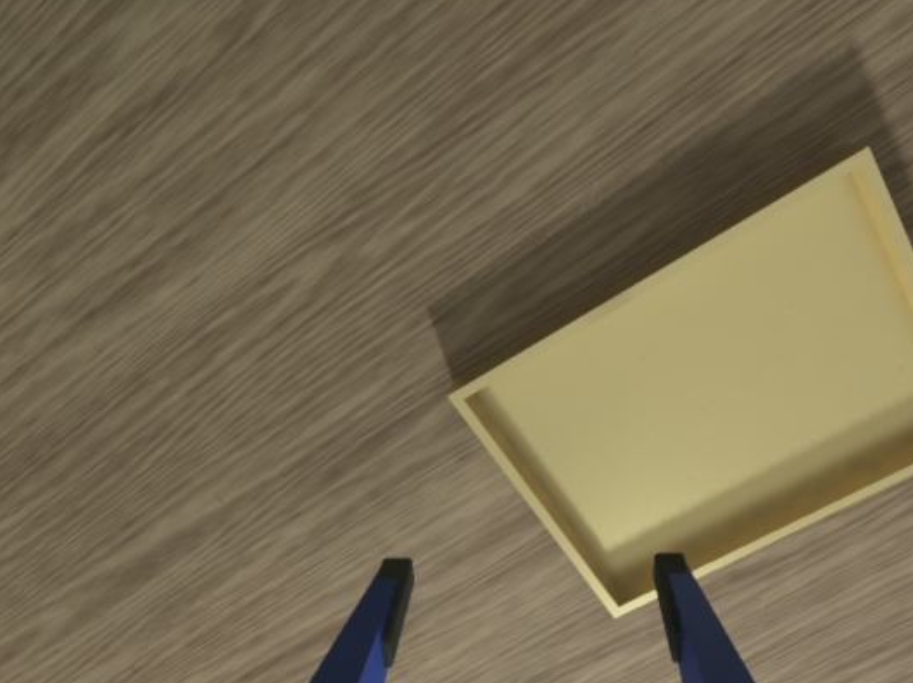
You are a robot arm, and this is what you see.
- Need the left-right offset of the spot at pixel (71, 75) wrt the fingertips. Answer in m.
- 0.148 m to the left
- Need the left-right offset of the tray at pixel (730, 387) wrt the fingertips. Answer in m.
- 0.073 m to the right
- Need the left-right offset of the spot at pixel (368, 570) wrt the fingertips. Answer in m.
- 0.073 m to the left
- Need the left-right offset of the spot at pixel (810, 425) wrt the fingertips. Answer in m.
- 0.105 m to the right
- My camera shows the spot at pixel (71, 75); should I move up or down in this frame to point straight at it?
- Up
